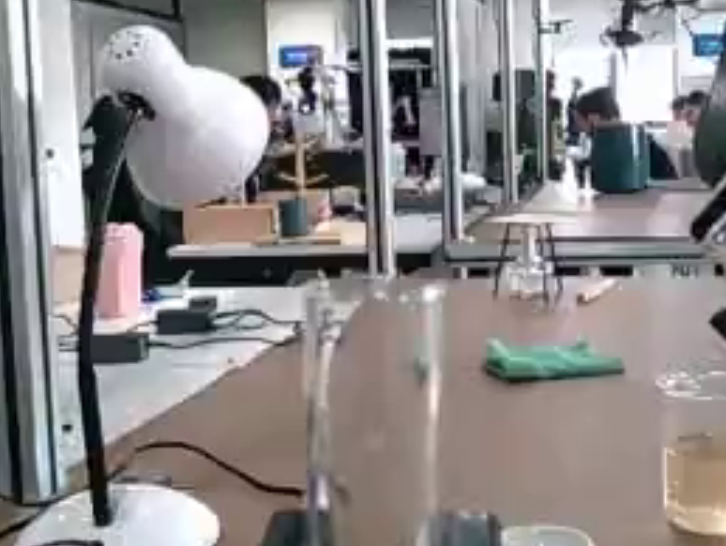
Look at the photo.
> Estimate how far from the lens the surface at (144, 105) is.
~75.6 cm
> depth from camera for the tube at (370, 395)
~14.0 cm
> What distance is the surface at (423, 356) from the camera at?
~14.0 cm
